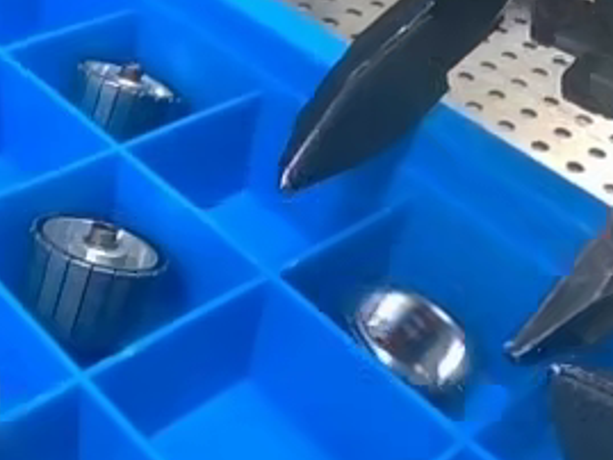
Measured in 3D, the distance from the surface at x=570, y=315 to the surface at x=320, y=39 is 0.118m.
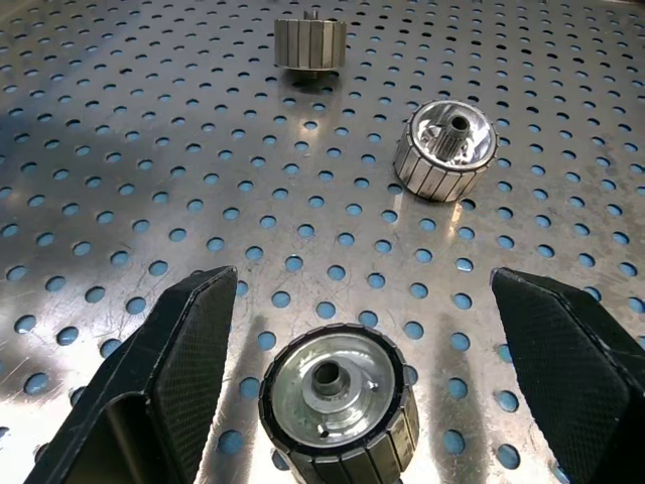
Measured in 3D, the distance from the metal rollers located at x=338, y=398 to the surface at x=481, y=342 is 0.062m.
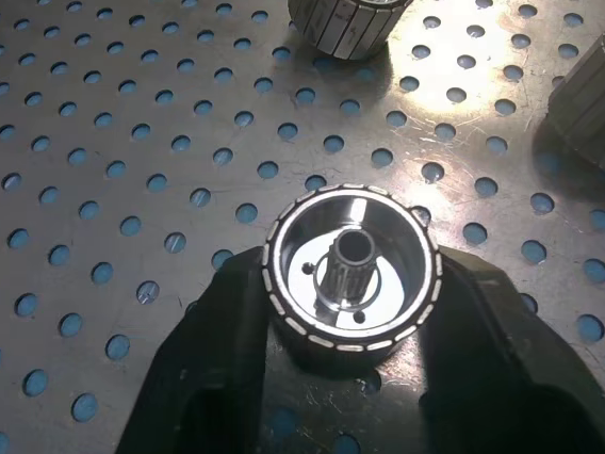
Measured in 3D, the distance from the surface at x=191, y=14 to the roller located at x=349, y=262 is 0.130m.
